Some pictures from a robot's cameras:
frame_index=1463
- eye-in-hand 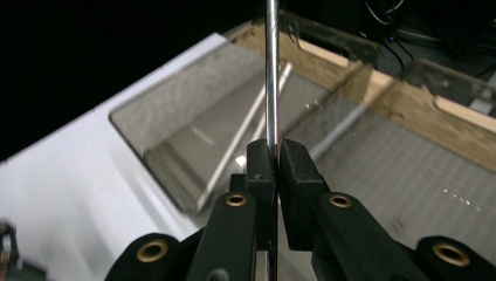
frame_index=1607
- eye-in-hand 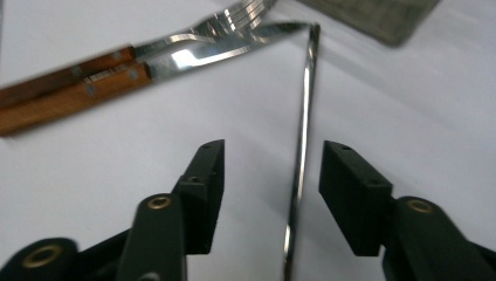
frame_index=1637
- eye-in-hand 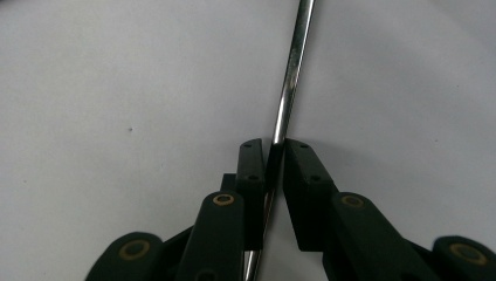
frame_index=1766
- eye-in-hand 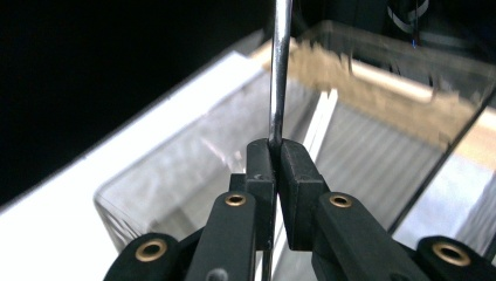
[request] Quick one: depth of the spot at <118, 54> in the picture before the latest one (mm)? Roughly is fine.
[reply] 104
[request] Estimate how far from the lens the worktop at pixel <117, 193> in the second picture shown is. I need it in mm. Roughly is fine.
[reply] 143
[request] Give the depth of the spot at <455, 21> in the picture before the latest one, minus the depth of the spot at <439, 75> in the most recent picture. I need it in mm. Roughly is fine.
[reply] -108
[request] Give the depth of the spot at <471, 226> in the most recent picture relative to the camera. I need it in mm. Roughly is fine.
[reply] 190
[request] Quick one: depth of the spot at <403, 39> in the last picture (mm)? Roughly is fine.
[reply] 1286
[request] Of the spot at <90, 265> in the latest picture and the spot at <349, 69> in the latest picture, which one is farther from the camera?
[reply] spot at <349, 69> in the latest picture
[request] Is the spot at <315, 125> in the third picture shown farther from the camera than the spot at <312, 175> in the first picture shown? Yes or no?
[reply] Yes
